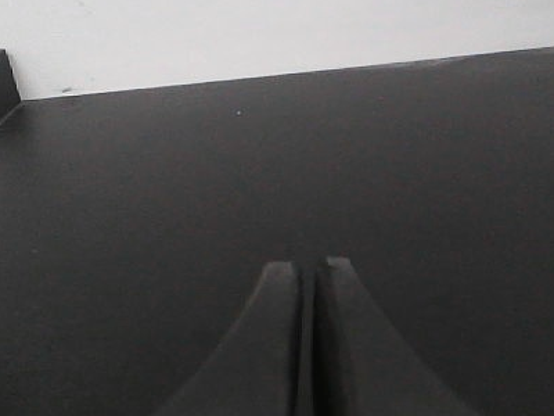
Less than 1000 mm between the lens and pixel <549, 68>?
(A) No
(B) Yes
B
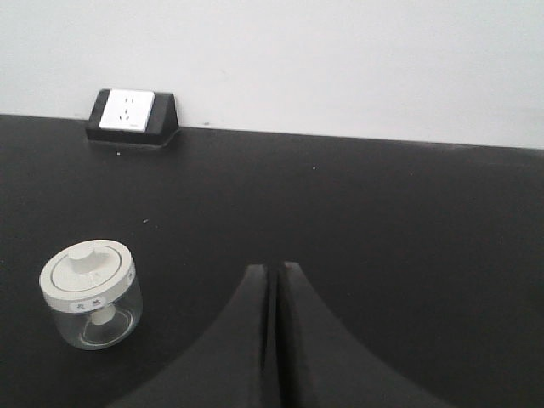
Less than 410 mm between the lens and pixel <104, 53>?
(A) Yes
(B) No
B
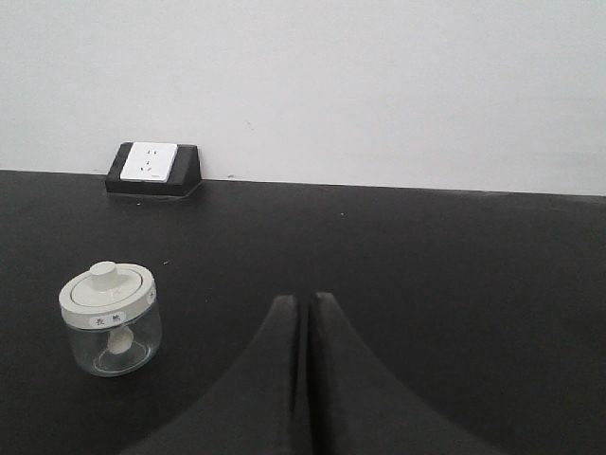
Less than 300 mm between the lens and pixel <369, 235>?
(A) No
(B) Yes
A
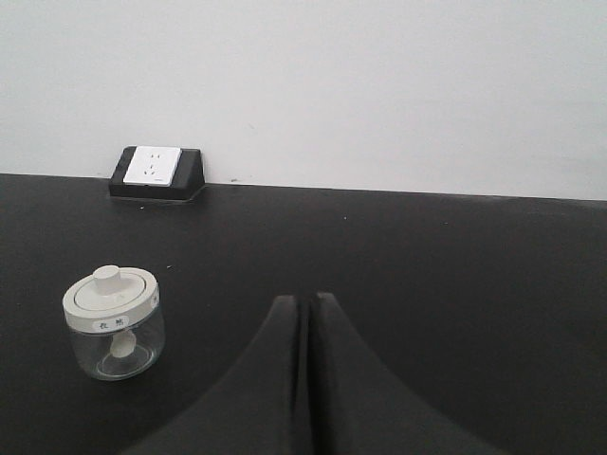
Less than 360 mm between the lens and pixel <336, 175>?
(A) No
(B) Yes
A
